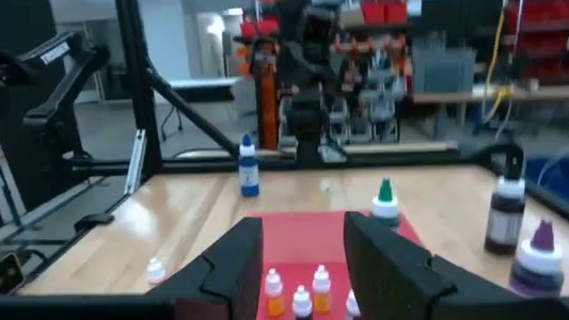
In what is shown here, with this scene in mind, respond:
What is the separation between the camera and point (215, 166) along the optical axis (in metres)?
0.774

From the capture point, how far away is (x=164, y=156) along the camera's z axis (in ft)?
2.784

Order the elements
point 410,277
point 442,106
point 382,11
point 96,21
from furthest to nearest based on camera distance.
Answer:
point 96,21 > point 442,106 > point 382,11 > point 410,277

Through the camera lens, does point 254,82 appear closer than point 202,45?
Yes

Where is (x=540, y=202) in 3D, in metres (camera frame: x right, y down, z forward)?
(0.405, 0.067, 0.555)

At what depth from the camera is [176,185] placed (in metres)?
0.709

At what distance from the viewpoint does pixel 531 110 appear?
378.1 centimetres

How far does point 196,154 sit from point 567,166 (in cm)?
257.8

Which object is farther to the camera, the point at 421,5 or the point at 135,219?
the point at 421,5

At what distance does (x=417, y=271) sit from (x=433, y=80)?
7.638 ft

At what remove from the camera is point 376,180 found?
0.686 m

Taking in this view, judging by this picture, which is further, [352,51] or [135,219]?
[352,51]

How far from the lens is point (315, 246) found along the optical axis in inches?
16.99

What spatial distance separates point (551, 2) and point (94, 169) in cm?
428.0

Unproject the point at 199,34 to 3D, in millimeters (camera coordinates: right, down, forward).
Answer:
(-1137, -1662, 4528)

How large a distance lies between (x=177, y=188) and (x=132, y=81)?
247 mm

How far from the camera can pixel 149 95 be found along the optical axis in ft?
2.407

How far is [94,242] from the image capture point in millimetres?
497

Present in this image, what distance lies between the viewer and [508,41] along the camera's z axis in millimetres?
3323

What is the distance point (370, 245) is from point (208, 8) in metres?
4.893

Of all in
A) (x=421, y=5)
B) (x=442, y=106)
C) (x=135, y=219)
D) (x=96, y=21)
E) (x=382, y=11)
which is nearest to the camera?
(x=135, y=219)

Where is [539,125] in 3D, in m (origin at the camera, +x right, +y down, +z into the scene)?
(2.704, -0.368, 3.732)

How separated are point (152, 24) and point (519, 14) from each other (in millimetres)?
4167
